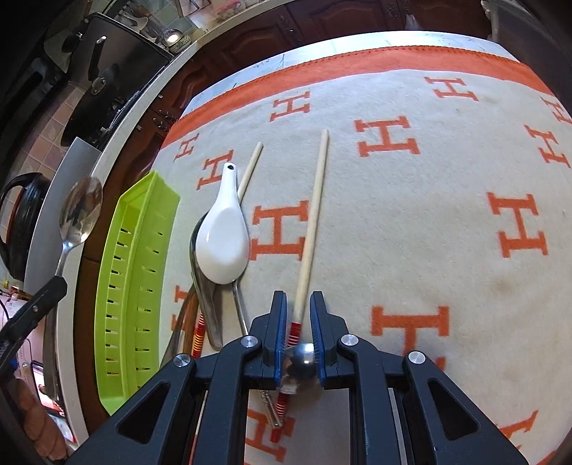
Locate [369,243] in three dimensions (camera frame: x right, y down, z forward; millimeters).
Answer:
(45, -2, 129)

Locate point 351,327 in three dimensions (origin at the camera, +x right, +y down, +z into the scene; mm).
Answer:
(32, 47, 118)

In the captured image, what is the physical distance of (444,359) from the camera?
8.9 centimetres

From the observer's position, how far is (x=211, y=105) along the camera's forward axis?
0.299 meters

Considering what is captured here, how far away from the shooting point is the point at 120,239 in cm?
23.9

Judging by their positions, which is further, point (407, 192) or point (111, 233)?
point (111, 233)

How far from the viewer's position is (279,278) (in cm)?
14.7

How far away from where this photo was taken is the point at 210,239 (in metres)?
0.145

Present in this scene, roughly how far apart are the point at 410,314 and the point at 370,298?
0.085ft

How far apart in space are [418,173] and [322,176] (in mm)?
71

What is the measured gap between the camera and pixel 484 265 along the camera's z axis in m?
0.094

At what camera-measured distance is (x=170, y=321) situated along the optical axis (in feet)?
0.594

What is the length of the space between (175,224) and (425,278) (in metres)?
0.243

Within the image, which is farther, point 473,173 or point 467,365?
point 473,173

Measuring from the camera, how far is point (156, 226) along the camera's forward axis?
0.200m

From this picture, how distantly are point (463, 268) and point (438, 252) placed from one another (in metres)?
0.019

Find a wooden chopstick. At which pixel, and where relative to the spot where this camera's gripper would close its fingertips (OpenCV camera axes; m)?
(315, 215), offset (0.012, -0.058, 0.022)

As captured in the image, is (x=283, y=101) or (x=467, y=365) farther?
(x=283, y=101)
